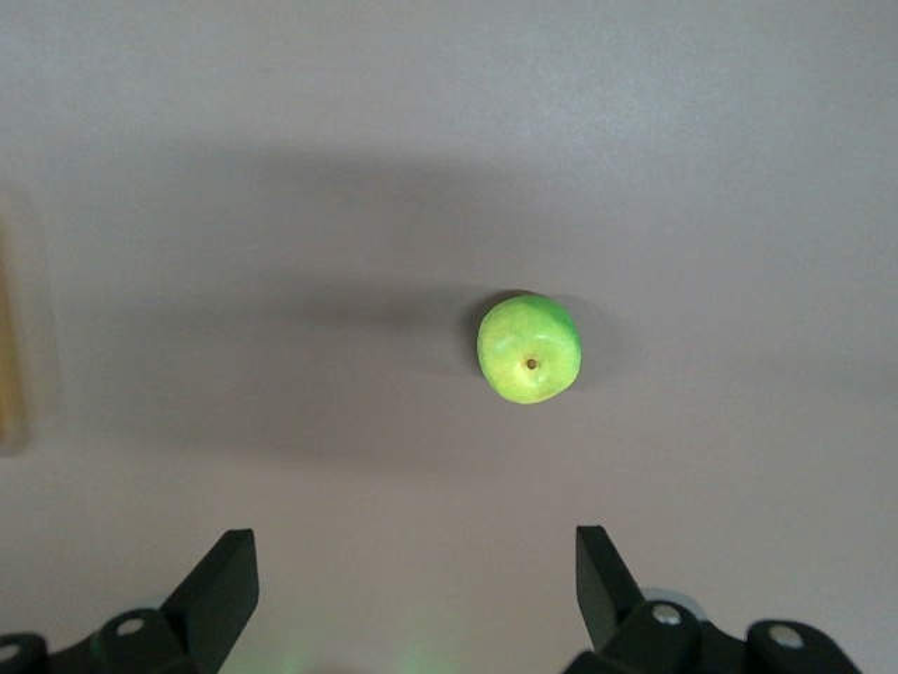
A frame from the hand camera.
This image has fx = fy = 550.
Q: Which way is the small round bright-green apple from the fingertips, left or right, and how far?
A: right 68 mm
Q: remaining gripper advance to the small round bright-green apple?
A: 234 mm
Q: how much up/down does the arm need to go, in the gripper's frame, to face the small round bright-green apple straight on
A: up 32 mm
